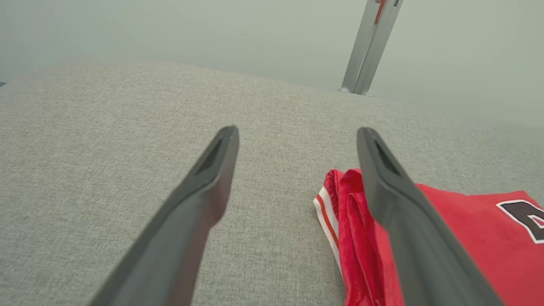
<question>Depth estimate for the surface at x=70, y=32, please. Tell me briefly.</question>
<answer>From where the picture was taken, the surface at x=70, y=32 is about 28.5 in away.</answer>
<question>Can you estimate how far the surface at x=289, y=47 is from the surface at x=442, y=301? Tell me briefly.</question>
<answer>The distance from the surface at x=442, y=301 to the surface at x=289, y=47 is 27.9 in.</answer>
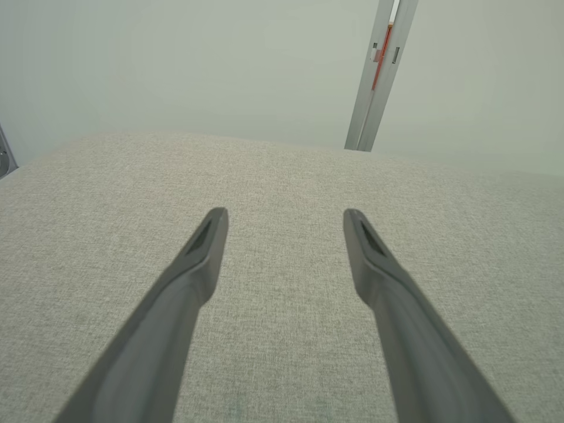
<question>Depth estimate for the surface at x=4, y=105, please. Tell me briefly.</question>
<answer>From where the picture was taken, the surface at x=4, y=105 is about 28.4 in away.</answer>
<question>Can you estimate how far the surface at x=312, y=16 is from the surface at x=414, y=83? Tell me briefly.</question>
<answer>The distance from the surface at x=414, y=83 to the surface at x=312, y=16 is 11.2 in.</answer>
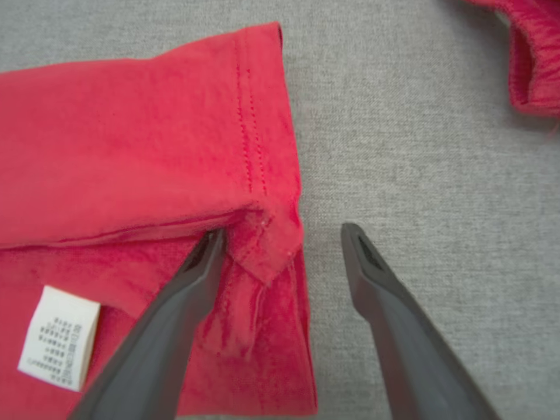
<question>Depth estimate for the surface at x=341, y=155, please. Tell me briefly.</question>
<answer>From where the picture was taken, the surface at x=341, y=155 is about 4.7 in away.</answer>
<question>Can you estimate how far the surface at x=317, y=206 is from the surface at x=168, y=345? Tell me briefly.</question>
<answer>The distance from the surface at x=168, y=345 to the surface at x=317, y=206 is 2.8 in.</answer>
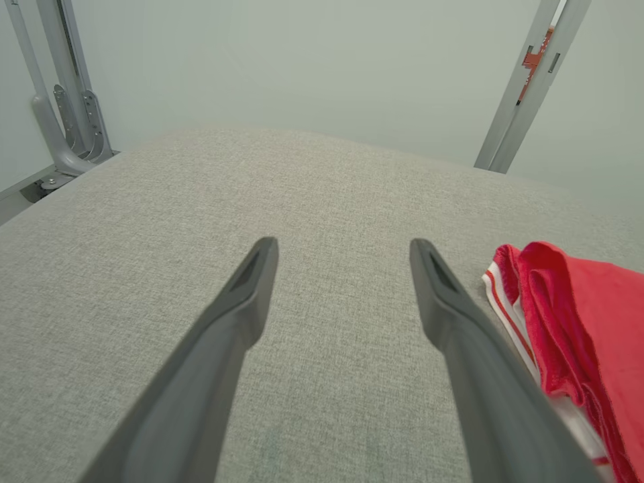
<question>Depth estimate for the surface at x=226, y=23, please. Tell me briefly.</question>
<answer>From where the picture was taken, the surface at x=226, y=23 is about 26.2 in away.</answer>
<question>Can you estimate how far the surface at x=455, y=253 is from the surface at x=135, y=335? Tell me briefly.</question>
<answer>The distance from the surface at x=135, y=335 to the surface at x=455, y=253 is 9.3 in.</answer>
